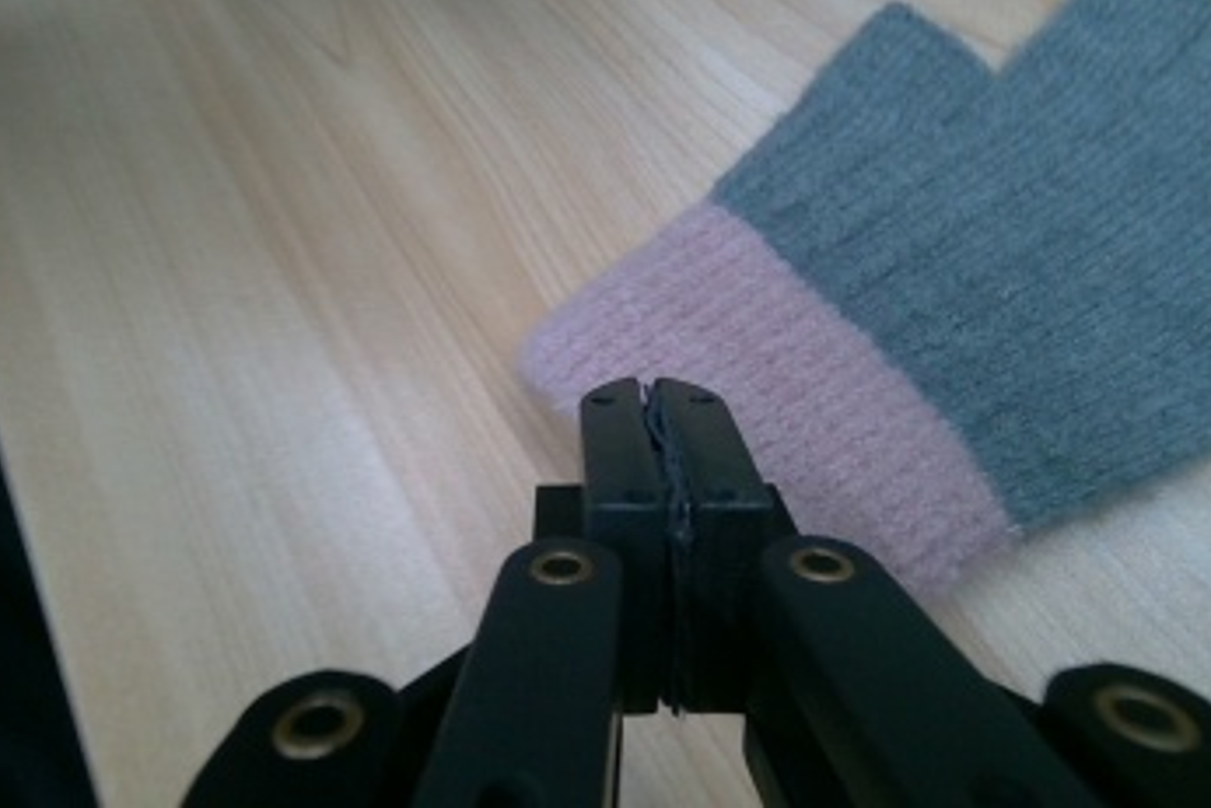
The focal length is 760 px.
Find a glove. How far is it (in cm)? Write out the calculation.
Position in the image: (978, 267)
Endpoints: (845, 47), (1073, 508)
Size in pixels = sqrt((1073 - 845)**2 + (508 - 47)**2) = 514 px
Real size ~ 10.3 cm
Depth = focal length * real size / size in pixels = 760 * 10.3 / 514 = 15.2 cm
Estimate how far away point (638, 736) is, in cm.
13.4
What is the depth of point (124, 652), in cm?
16.0
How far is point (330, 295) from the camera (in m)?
0.181
